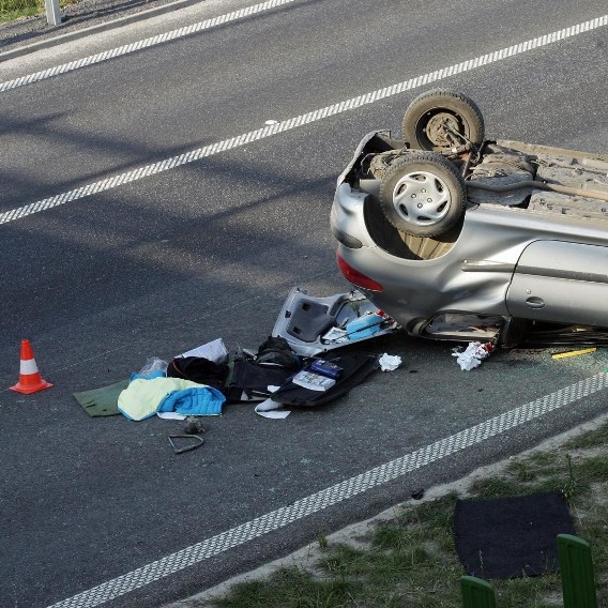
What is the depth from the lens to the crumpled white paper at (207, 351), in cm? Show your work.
Edges: (180, 357), (222, 339)
Actual span across the line of sight ≈ 32.5 cm
Apparent span = √((222 - 180)² + (357 - 339)²) = 46 px
Focal length ≈ 2720 px
Depth = focal length × actual span / apparent span = 2720 × 32.5 / 46 = 1921.7 cm
